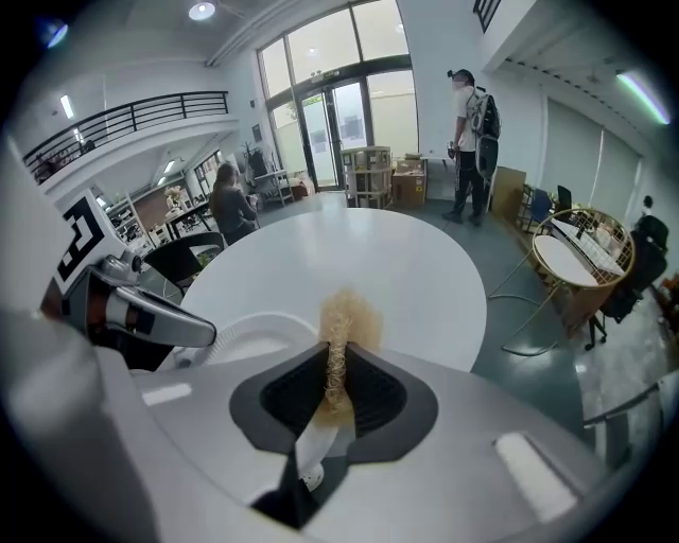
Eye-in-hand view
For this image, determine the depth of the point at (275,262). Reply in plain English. Looks like 0.9 feet.
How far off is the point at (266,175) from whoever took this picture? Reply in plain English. I'd estimate 10.5 feet.
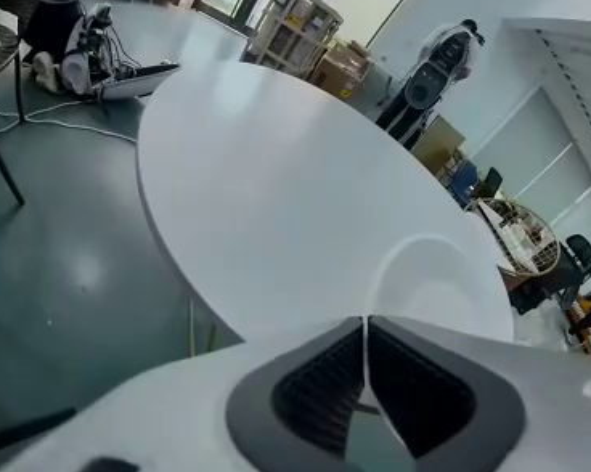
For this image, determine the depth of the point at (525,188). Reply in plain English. Looks like 11.1 feet.
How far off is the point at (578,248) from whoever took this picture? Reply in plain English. I'd estimate 4.3 feet.
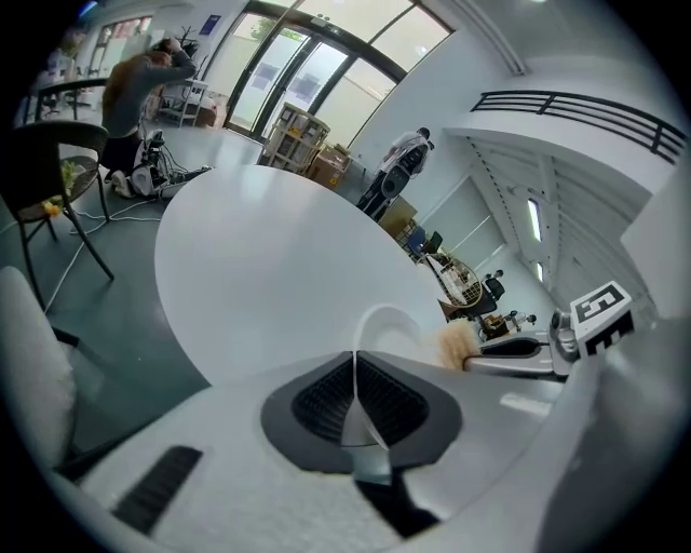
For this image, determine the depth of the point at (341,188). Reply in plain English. Looks like 9.7 feet.
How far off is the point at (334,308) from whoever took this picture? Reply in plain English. I'd estimate 0.6 feet.
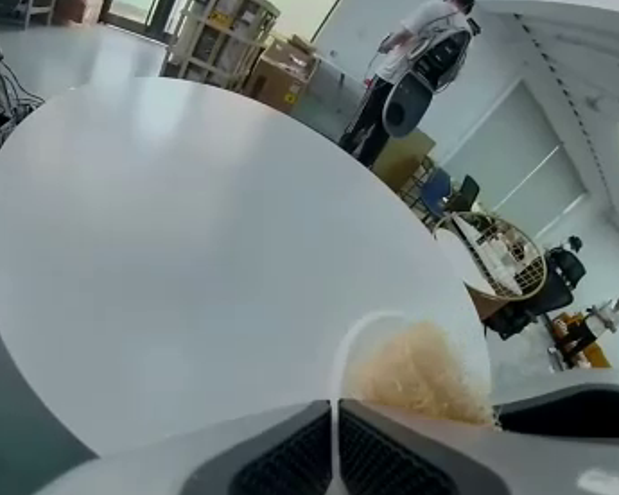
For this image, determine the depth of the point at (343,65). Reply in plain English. Looks like 8.7 feet.
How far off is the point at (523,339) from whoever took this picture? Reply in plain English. I'd estimate 8.2 feet.
